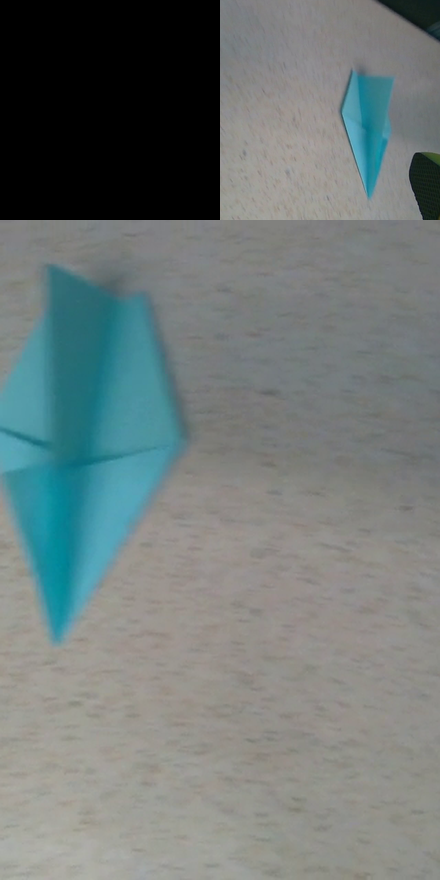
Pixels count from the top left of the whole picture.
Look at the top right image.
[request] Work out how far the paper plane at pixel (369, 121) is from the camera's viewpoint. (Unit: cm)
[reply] 38.4
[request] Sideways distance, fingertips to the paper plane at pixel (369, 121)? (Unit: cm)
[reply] 11.8 right
